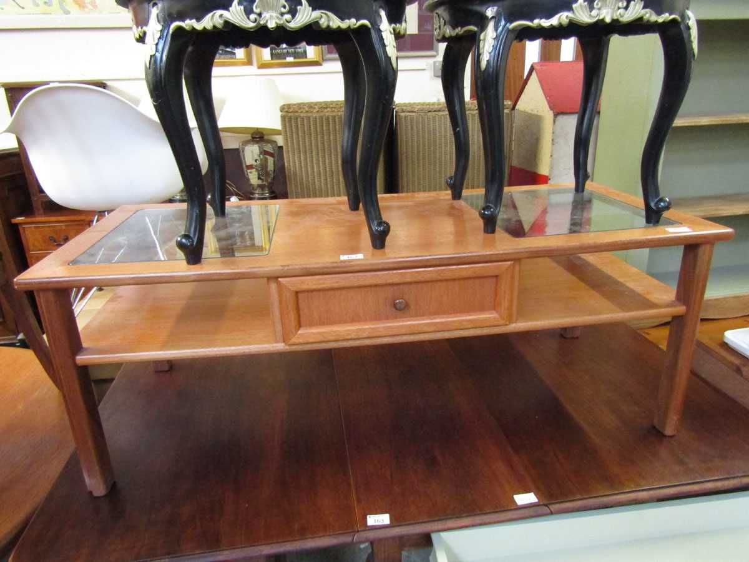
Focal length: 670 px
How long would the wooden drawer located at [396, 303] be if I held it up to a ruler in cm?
about 41.6cm
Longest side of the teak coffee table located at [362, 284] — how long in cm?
about 124.7cm
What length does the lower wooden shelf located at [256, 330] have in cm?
about 112.8cm
